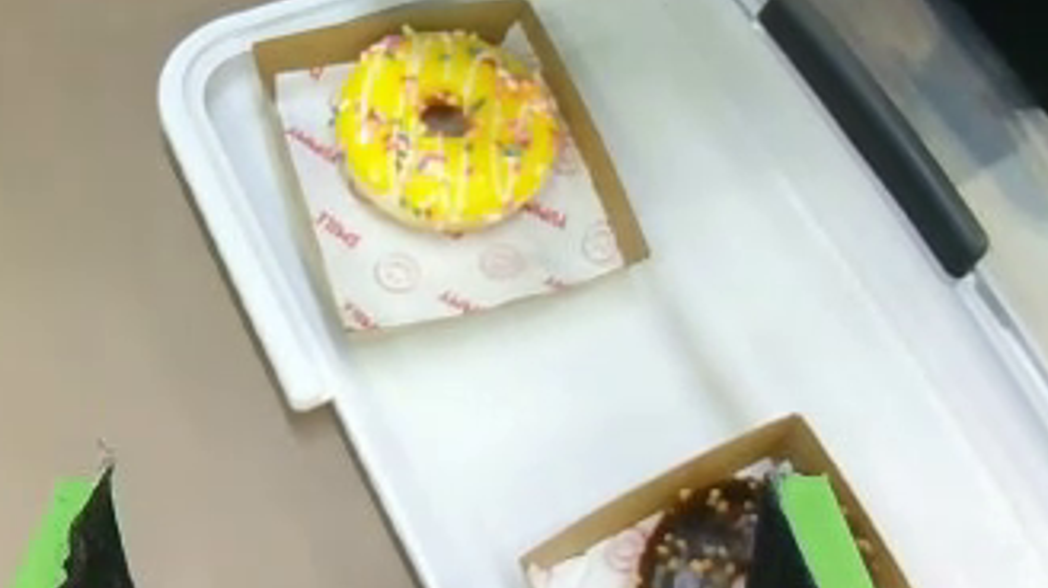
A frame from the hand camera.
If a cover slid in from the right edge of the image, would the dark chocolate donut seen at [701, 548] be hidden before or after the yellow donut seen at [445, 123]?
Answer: before
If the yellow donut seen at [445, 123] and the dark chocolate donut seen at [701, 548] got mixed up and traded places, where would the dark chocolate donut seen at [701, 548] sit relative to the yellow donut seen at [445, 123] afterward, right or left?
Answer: left
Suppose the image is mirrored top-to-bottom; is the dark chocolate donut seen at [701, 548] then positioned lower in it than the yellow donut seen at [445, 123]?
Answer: no
